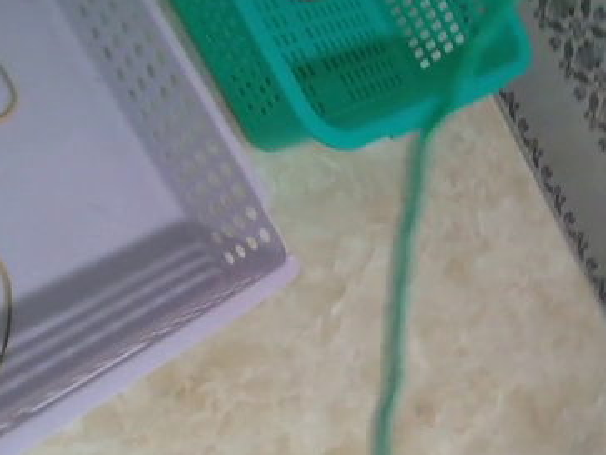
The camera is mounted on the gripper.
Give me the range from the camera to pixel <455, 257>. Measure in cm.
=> 56.6 centimeters
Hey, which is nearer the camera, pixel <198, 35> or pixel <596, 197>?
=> Pixel <198, 35>
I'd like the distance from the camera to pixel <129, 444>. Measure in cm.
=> 38.1 centimeters
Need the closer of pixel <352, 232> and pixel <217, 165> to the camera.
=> Pixel <217, 165>
